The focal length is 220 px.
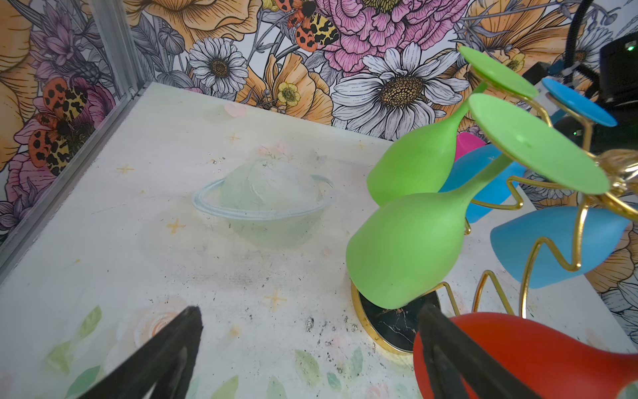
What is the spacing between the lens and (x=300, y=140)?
54.8cm

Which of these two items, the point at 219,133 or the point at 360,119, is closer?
the point at 219,133

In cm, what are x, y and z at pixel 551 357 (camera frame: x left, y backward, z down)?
(-14.0, -13.1, 9.0)

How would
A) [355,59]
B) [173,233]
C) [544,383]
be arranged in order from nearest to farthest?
[544,383]
[173,233]
[355,59]

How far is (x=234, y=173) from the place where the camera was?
436 mm

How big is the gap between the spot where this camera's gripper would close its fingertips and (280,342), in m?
0.25

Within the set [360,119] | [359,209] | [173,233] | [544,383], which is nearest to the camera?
[544,383]

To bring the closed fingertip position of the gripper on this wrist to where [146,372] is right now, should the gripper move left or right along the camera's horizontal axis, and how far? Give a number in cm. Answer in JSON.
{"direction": "left", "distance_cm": 4.5}

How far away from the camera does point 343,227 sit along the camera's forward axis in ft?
1.44

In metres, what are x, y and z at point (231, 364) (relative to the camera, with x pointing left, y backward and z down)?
(0.097, -0.273, 0.196)

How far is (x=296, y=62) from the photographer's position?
520 mm

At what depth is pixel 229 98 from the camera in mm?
581

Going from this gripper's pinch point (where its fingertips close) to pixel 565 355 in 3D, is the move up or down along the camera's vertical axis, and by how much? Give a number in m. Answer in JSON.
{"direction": "down", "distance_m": 0.036}

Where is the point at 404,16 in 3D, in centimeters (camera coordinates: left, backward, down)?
(-19.2, -46.0, -33.7)

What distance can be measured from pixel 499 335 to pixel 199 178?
1.420 feet

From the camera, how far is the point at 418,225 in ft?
0.56

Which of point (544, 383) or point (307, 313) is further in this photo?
point (307, 313)

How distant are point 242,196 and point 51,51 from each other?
345 mm

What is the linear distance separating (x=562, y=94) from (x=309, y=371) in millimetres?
405

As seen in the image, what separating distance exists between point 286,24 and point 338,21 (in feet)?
0.35

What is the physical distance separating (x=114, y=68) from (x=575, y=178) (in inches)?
27.50

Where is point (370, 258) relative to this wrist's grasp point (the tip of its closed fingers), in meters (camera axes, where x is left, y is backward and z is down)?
(-0.053, -0.104, 0.004)

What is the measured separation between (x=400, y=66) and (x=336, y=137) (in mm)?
214

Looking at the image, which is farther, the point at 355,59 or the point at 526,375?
the point at 355,59

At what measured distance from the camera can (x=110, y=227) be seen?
1.050 ft

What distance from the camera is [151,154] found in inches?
16.03

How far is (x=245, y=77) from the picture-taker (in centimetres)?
54.1
